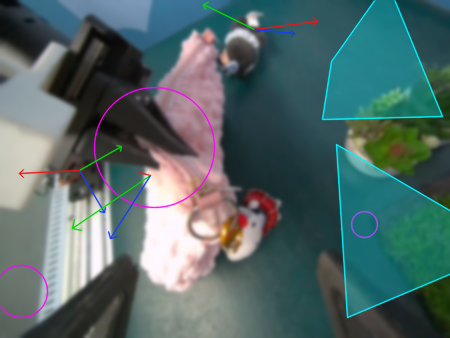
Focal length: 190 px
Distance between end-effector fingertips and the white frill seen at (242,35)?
40.2 cm
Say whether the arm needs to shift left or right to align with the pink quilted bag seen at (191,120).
Left
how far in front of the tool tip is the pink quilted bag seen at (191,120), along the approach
14.4 cm
